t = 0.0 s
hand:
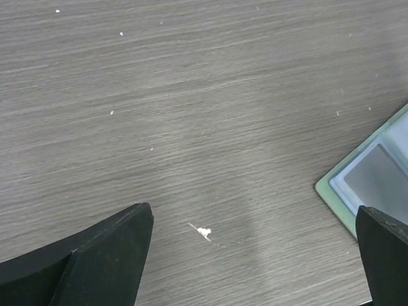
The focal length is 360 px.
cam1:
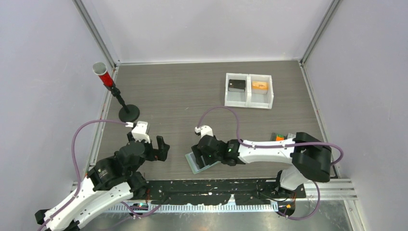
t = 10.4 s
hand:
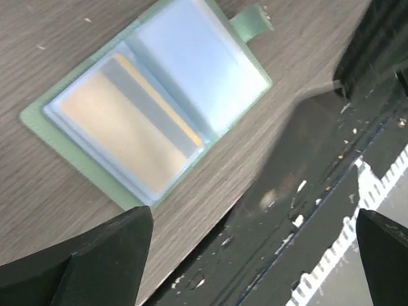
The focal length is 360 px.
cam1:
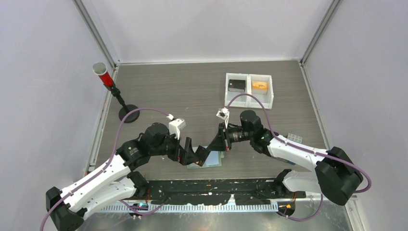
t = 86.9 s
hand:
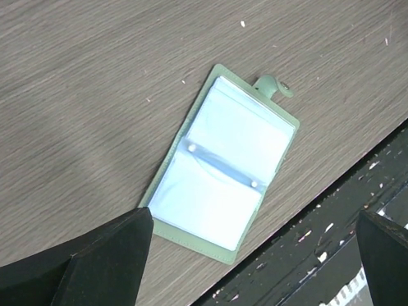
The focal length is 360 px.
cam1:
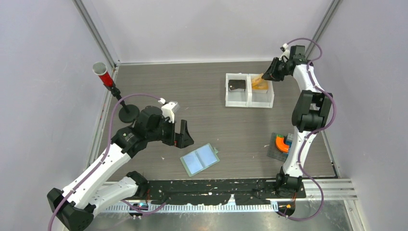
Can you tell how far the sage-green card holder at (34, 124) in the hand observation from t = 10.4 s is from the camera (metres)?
0.239 metres
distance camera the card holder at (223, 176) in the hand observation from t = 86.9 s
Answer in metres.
0.326 metres
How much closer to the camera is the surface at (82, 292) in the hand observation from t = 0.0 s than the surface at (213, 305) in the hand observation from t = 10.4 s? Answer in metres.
0.197 metres
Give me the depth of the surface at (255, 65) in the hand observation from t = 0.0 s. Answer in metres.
0.332 metres
